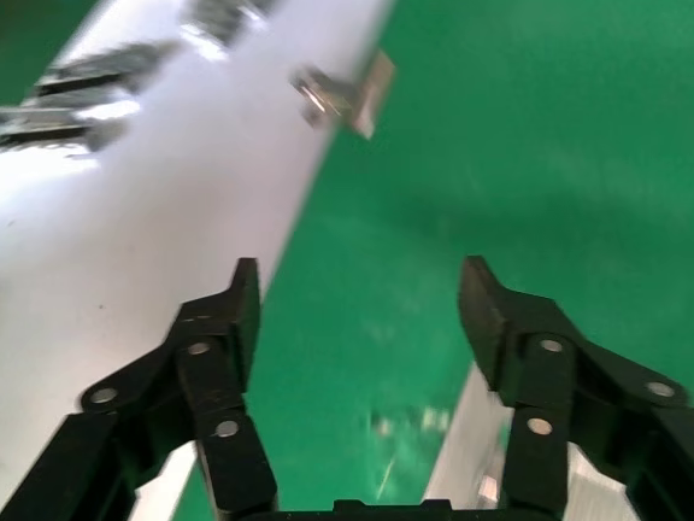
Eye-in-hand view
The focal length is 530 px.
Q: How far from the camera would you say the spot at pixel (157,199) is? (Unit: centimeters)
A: 45.7 cm
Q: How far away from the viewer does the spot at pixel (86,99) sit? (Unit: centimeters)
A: 54.4 cm
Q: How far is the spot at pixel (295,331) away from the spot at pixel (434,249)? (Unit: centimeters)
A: 8.6 cm
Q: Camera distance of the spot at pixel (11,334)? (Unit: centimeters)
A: 39.6 cm
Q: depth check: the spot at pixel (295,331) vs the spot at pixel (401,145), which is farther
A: the spot at pixel (401,145)
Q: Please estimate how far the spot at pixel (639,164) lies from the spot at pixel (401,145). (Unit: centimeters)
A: 13.2 cm
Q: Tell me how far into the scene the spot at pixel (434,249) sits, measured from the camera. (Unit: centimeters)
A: 28.5 cm
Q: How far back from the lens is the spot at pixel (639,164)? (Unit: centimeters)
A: 28.9 cm
